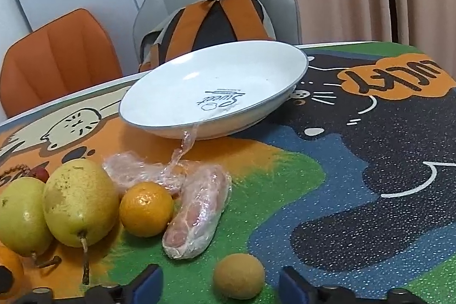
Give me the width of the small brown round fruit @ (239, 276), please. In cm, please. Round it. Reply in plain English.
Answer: 3 centimetres wide.
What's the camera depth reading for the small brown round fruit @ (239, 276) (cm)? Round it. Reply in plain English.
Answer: 16 centimetres, roughly.
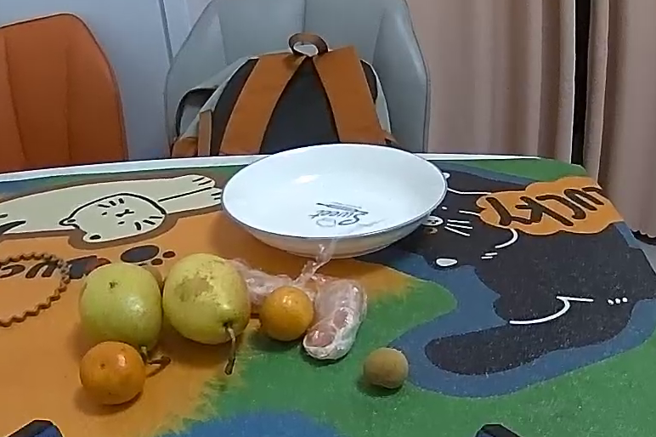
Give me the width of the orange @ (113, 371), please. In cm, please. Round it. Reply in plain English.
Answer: 5 centimetres wide.
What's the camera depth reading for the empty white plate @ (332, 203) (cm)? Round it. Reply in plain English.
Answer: 62 centimetres, roughly.
